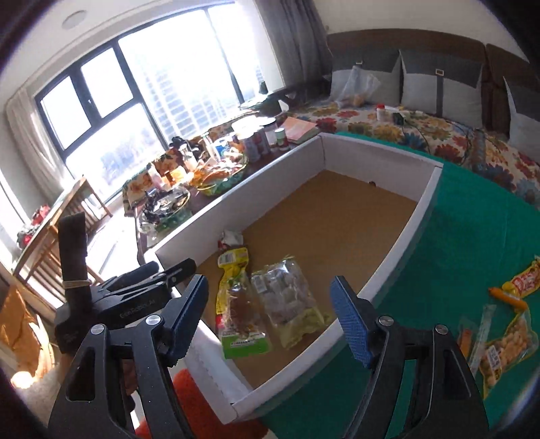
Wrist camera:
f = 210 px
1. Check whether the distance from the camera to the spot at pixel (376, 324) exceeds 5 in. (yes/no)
no
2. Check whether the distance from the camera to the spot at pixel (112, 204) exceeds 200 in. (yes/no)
no
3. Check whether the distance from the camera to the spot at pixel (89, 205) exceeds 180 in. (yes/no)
no
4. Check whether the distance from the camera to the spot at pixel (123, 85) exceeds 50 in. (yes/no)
yes
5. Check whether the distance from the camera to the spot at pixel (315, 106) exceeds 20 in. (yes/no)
yes
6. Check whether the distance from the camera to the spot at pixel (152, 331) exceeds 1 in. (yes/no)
yes
